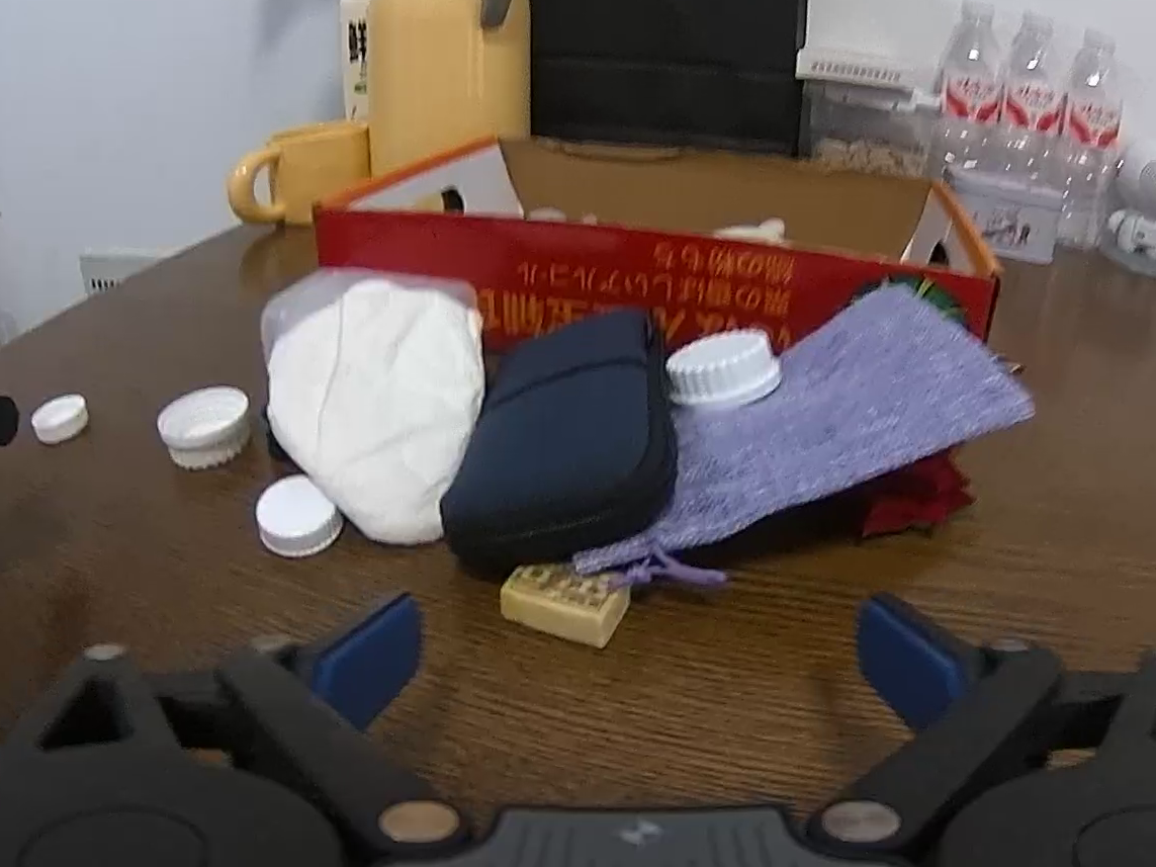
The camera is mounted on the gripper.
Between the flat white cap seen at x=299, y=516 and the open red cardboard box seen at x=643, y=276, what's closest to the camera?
The flat white cap
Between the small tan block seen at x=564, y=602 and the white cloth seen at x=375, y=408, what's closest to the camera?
The small tan block
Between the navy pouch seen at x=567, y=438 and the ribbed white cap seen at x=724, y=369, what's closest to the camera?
The navy pouch
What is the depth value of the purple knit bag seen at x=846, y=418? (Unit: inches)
About 8.5 in
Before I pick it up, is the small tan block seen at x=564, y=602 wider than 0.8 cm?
Yep
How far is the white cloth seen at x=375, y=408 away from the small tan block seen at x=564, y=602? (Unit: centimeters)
About 10.2 cm
